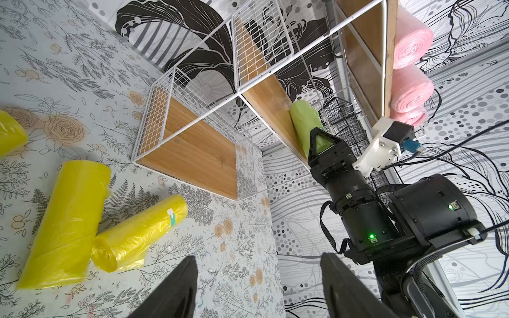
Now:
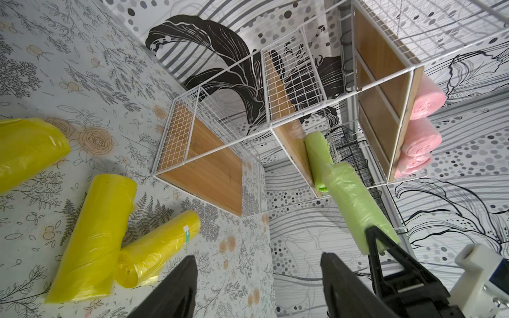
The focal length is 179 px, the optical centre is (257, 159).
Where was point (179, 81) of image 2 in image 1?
[158, 66]
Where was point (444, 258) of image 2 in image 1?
hidden
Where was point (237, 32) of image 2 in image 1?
[209, 3]
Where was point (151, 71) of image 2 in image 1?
[123, 56]
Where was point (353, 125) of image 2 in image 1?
[348, 96]
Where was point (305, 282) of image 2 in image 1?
[310, 260]
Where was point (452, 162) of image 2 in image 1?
[458, 123]
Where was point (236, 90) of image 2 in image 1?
[219, 70]
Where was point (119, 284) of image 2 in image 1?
[102, 269]
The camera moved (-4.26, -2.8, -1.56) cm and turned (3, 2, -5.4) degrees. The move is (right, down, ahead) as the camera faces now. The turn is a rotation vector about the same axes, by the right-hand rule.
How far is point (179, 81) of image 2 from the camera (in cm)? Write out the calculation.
Match in image 1: (158, 66)
Lens distortion: small
With the camera's turn undone = (158, 66) rotated by (-3, -2, 5.4) degrees = (161, 67)
Parallax in x = 161 - 179 = -18 px
Pixels from centre = 161 - 257 = -96 px
Depth = (focal length × move right - pixels from centre × move ahead) / parallax = (179 × (-4.26) - (-96) × (-1.56)) / (-18) = (-762.54 - 149.76) / (-18) = -912.3 / (-18) = 50.7 cm
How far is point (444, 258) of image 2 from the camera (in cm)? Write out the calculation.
Match in image 1: hidden, so can't triangulate
Depth ≈ 52.1 cm
